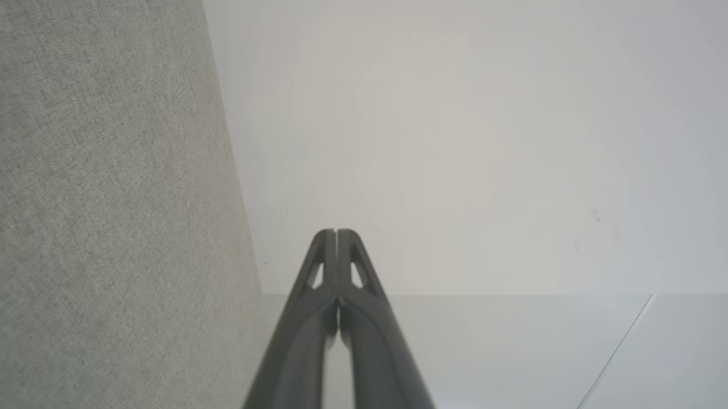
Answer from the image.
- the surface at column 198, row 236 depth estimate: 31 cm
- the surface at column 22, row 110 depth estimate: 13 cm
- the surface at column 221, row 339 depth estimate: 37 cm
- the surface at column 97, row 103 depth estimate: 18 cm
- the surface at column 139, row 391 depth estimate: 23 cm
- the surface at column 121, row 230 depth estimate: 20 cm
